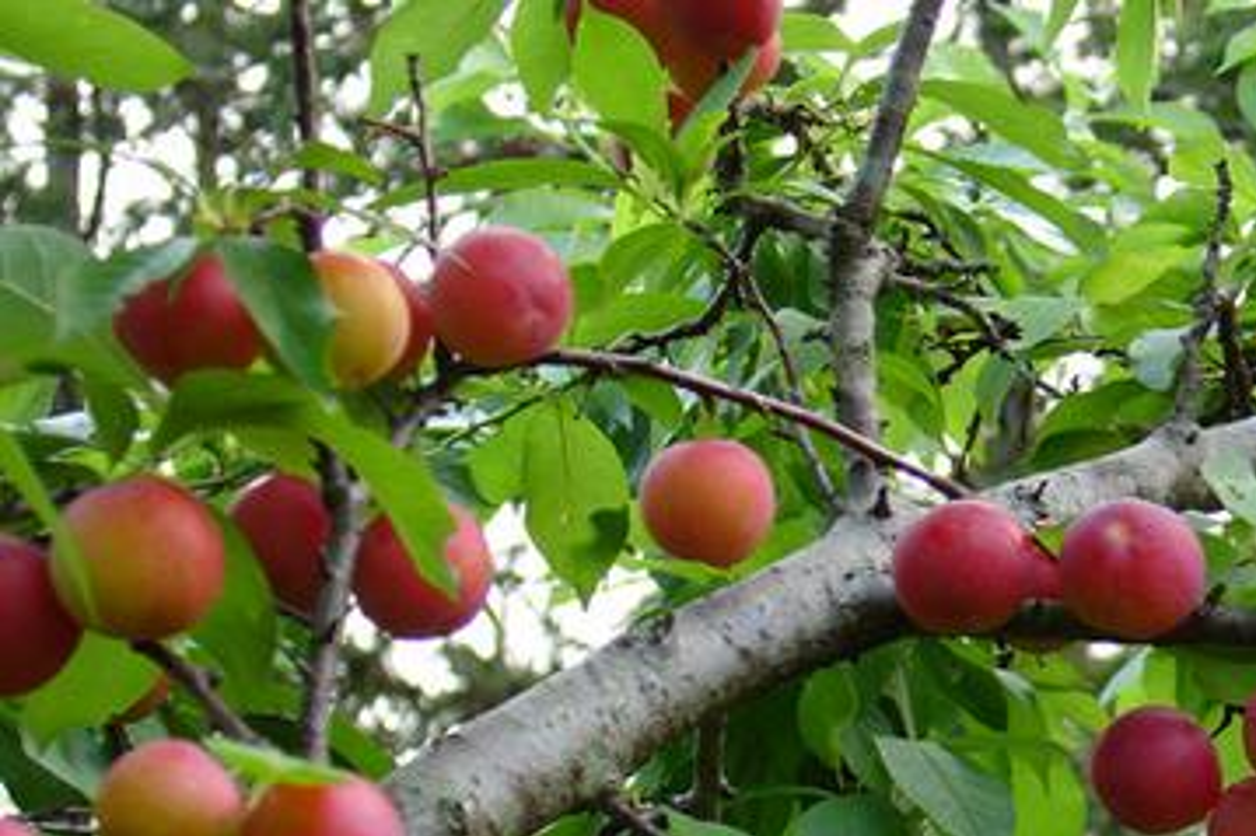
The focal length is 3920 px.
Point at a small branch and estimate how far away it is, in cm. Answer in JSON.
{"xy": [757, 407], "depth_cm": 85.9}
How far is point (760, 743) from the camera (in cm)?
106.4
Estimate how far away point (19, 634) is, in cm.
74.2
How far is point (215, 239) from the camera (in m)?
0.733
